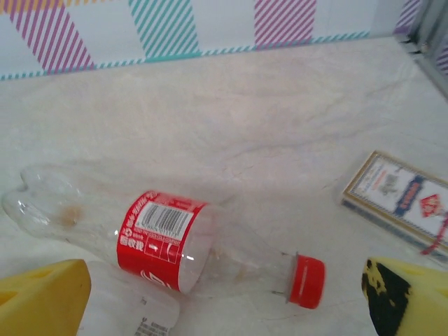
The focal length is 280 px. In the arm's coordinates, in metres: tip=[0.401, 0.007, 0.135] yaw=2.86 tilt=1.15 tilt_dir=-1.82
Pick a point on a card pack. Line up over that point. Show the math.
Card pack: at (399, 196)
Spot straight below the gripper: (240, 333)
Gap right in the image ≈ 0.131 m
Gap up in the image ≈ 0.089 m
Image right, in the arm's axes = (cos(yaw), sin(yaw)) = (cos(2.86), sin(2.86)) = (-0.961, 0.278)
Image up, in the arm's axes = (-sin(yaw), cos(yaw)) = (-0.278, -0.961)
Move = gap right · image right + gap up · image up = 0.131 · (-0.961, 0.278) + 0.089 · (-0.278, -0.961) = (-0.151, -0.049) m
Goal = tip + move = (0.401, 0.007) + (-0.151, -0.049) = (0.250, -0.042) m
Distance to move = √((-0.151)² + (-0.049)²) = 0.159 m
Lined up already (within 0.02 m)? 0.159 ≥ 0.02, so no
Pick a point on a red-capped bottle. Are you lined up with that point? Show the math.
Red-capped bottle: at (164, 241)
Spot straight below the gripper: (240, 333)
Gap right in the image ≈ -0.042 m
Gap up in the image ≈ 0.041 m
Image right, in the arm's axes = (cos(yaw), sin(yaw)) = (cos(2.86), sin(2.86)) = (-0.961, 0.278)
Image up, in the arm's axes = (-sin(yaw), cos(yaw)) = (-0.278, -0.961)
Move = gap right · image right + gap up · image up = -0.042 · (-0.961, 0.278) + 0.041 · (-0.278, -0.961) = (0.029, -0.051) m
Goal = tip + move = (0.401, 0.007) + (0.029, -0.051) = (0.430, -0.044) m
Distance to move = √(0.029² + (-0.051)²) = 0.059 m
Lined up (within 0.02 m)? 0.059 ≥ 0.02, so no
